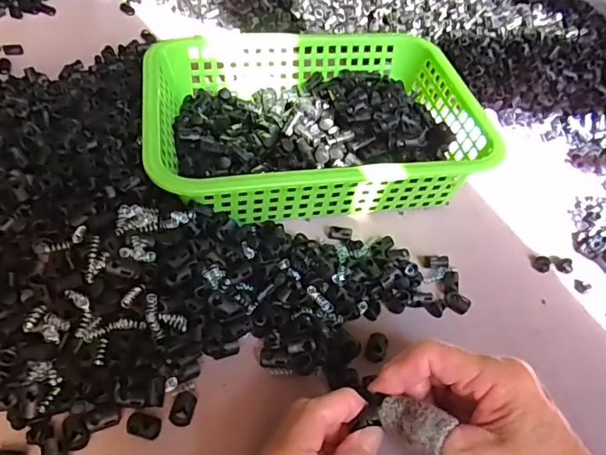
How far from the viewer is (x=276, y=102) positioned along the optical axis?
1.630ft

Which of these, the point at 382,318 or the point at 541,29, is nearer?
the point at 382,318

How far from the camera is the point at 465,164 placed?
0.416 metres

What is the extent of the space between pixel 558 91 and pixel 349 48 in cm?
27.9

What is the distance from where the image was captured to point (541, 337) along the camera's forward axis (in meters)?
0.394

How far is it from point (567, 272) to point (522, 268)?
0.040 meters

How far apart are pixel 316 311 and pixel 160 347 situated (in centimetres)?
11.2

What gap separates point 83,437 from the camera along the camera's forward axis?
306 millimetres

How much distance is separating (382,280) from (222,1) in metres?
0.504

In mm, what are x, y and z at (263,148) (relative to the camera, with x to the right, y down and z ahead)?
(-37, -74, 461)

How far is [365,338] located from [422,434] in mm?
119

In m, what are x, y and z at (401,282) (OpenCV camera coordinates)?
(0.080, 0.045, 0.398)

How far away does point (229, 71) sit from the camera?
51.2 cm

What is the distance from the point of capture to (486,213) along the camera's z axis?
47.6cm

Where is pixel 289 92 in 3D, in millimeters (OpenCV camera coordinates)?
(-15, -144, 526)

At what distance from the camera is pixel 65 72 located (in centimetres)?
55.7

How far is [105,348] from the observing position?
1.042 ft

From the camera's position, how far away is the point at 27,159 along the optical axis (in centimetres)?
39.1

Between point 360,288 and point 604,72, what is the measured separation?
481 millimetres

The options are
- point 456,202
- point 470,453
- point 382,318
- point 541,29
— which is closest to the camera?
point 470,453

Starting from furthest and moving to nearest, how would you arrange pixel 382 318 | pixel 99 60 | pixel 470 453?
pixel 99 60, pixel 382 318, pixel 470 453

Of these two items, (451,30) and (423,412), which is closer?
(423,412)

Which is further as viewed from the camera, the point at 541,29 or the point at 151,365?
the point at 541,29
